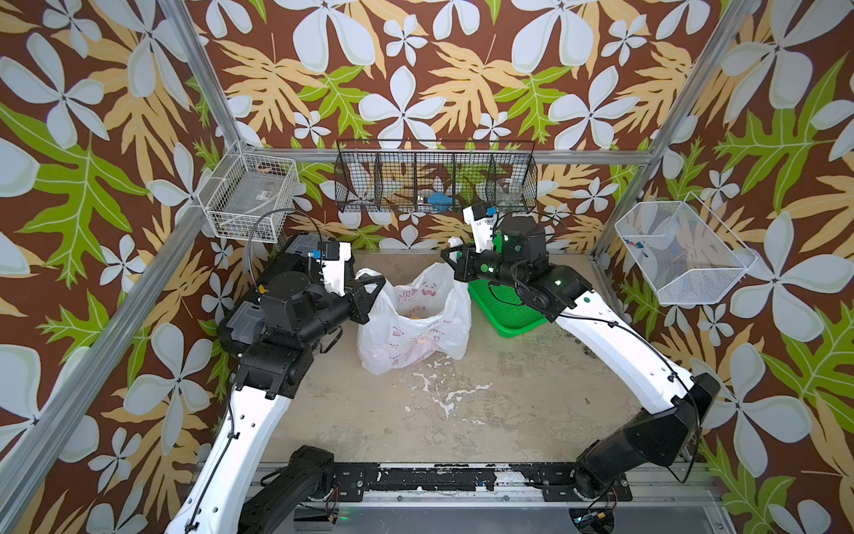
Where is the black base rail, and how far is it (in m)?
(557, 483), 0.753 m
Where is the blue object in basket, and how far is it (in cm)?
(441, 202), 95.9 cm
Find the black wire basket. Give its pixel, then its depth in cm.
(402, 176), 99.8 cm
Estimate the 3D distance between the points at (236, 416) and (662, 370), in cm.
56.3
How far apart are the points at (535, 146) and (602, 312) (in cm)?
61.0
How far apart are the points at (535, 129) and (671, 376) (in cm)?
73.2
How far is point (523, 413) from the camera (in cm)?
86.6
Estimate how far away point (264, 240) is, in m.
0.821
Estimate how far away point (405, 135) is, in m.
0.921
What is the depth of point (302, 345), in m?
0.482
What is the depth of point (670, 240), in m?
0.895
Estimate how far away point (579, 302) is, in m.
0.488
